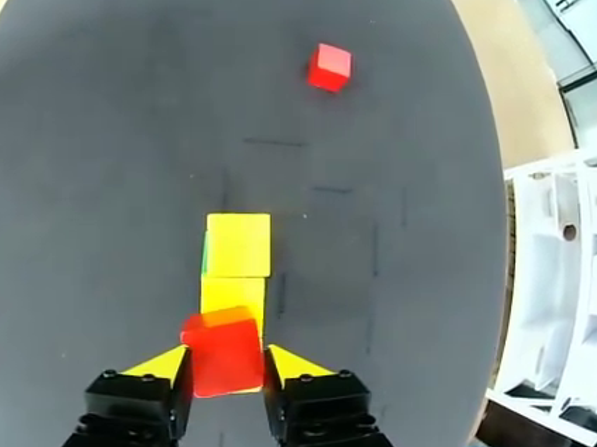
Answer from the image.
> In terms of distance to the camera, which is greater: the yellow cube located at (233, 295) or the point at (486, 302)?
The point at (486, 302)
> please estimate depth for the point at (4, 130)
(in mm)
Roughly 172 mm
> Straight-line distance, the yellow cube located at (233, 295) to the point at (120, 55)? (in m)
Roughly 0.246 m
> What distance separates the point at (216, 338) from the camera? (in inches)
Roughly 3.8 in
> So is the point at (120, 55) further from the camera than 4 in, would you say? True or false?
True
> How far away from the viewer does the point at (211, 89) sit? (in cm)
Roughly 22.9 cm
